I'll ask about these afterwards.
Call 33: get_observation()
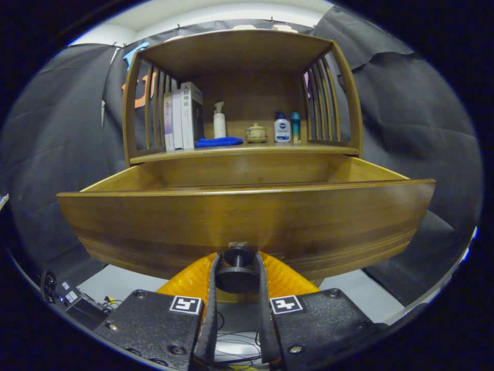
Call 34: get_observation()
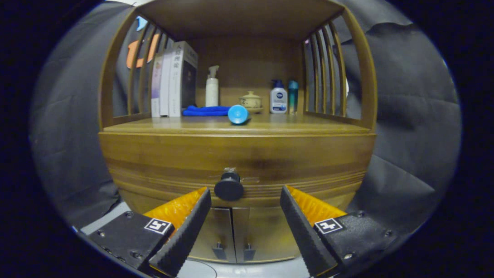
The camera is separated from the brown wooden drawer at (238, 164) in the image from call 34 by 8.0 inches.
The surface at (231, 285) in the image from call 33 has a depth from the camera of 3.9 inches.
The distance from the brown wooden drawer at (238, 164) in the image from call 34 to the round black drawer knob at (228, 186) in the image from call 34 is 1.7 inches.
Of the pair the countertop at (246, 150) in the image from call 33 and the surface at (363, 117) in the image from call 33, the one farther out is the surface at (363, 117) in the image from call 33.
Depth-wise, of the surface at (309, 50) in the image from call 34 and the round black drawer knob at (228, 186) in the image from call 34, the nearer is the round black drawer knob at (228, 186) in the image from call 34.
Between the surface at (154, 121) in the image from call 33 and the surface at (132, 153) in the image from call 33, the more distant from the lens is the surface at (154, 121) in the image from call 33.
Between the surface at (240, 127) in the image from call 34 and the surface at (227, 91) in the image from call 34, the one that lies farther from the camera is the surface at (227, 91) in the image from call 34.
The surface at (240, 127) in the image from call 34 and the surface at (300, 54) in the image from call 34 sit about 20.5 inches from each other.
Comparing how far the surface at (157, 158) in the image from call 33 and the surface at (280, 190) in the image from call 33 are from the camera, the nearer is the surface at (280, 190) in the image from call 33.
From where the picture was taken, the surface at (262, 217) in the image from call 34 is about 8.9 inches away.
